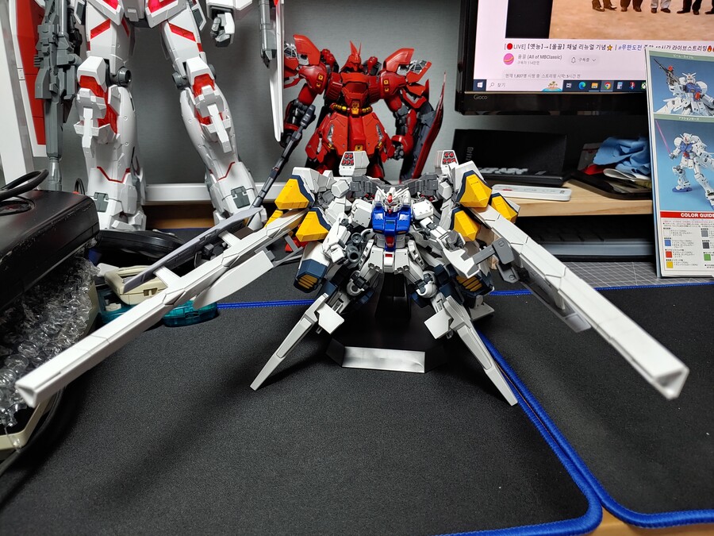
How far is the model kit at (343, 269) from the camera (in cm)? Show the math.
Edges: (16, 383), (686, 383)
Real size ~ 46.7 cm
Size in the image = 686 - 16 = 670 px
Focal length ~ 520 px
Depth = focal length * real size / size in the image = 520 * 46.7 / 670 = 36.2 cm
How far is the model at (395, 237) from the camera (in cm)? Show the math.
Edges: (16, 380), (689, 376)
Real size ~ 47.0 cm
Size in the image = sqrt((689 - 16)**2 + (380 - 376)**2) = 673 px
Depth = focal length * real size / size in the image = 520 * 47.0 / 673 = 36.3 cm
